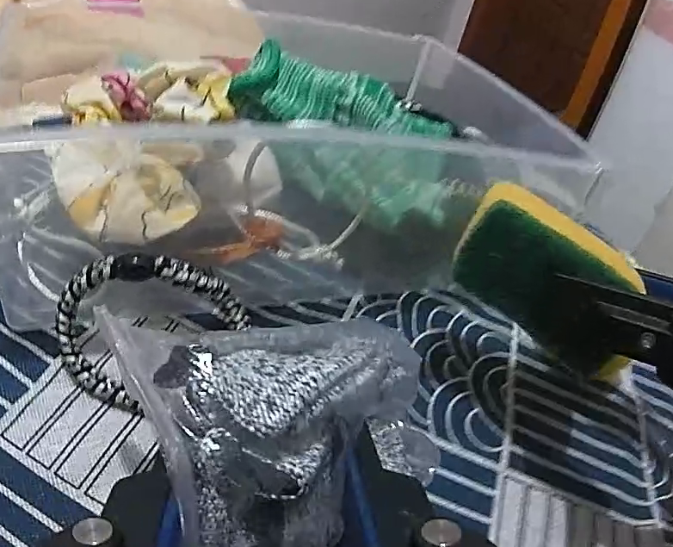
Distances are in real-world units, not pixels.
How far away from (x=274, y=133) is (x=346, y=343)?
58 mm

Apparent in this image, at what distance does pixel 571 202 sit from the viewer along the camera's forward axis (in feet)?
0.723

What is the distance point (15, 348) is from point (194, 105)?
0.317 feet

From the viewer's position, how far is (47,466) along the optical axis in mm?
120

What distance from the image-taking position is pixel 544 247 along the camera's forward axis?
154 millimetres

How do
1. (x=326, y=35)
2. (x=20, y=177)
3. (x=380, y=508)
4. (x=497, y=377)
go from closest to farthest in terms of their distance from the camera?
(x=380, y=508), (x=20, y=177), (x=497, y=377), (x=326, y=35)

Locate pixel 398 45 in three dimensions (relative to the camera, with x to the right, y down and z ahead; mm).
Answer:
(42, -142, 308)

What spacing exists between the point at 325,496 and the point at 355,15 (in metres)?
2.048

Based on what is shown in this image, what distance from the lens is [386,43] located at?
30.4 cm

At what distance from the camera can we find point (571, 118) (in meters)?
1.246

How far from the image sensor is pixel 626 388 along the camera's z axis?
21.8 cm

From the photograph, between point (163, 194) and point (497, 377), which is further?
point (497, 377)

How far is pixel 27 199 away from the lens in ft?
0.386

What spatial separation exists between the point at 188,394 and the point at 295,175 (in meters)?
0.075

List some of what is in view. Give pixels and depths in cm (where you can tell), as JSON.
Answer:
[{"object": "clear plastic bin", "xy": [510, 121]}, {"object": "clear plastic bag", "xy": [259, 432]}, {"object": "sponge", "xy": [536, 277], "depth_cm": 15.8}, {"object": "yellow floral scrunchie", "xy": [131, 191], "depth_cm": 13.1}]

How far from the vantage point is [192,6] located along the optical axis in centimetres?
24.4

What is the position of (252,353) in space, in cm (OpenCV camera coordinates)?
(-1.8, 1.7, 11.2)

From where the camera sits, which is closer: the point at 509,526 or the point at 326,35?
the point at 509,526
